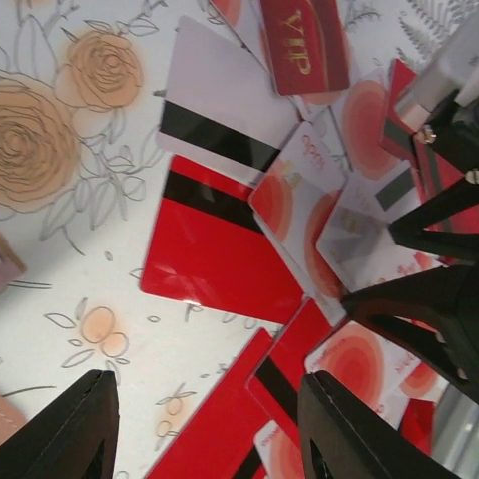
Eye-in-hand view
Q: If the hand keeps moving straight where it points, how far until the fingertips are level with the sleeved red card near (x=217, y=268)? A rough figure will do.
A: Approx. 3in.
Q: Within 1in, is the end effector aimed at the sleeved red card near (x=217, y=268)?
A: Yes
